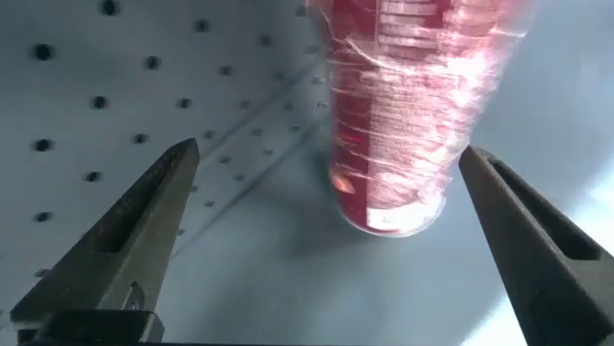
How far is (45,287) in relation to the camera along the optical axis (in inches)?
2.66

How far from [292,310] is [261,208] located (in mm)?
66

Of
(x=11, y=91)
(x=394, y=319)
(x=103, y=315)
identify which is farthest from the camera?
(x=394, y=319)

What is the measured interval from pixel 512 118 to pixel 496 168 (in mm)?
155

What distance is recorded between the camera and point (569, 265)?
76 millimetres

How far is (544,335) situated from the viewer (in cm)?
8.2

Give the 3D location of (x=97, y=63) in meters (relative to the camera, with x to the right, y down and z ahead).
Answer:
(-0.077, -0.040, 0.120)

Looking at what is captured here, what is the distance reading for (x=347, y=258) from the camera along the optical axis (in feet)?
0.66

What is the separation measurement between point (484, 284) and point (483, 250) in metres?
0.02

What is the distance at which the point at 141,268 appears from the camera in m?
0.08

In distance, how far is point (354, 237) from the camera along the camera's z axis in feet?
0.68

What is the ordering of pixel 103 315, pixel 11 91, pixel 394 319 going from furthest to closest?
pixel 394 319 → pixel 11 91 → pixel 103 315

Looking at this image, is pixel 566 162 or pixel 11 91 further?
pixel 566 162

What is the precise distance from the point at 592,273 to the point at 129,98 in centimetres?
15.9

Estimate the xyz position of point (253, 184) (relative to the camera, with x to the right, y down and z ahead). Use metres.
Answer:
(-0.035, 0.008, 0.222)

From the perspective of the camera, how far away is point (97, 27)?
0.11 meters

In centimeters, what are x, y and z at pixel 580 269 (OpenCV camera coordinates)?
(6.2, 2.2, 7.6)

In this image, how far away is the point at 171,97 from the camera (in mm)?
148

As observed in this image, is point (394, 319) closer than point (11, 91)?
No

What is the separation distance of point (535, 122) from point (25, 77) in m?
0.28

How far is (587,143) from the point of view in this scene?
220 millimetres

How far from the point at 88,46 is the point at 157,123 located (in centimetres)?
4.3

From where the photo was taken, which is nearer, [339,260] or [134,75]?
[134,75]
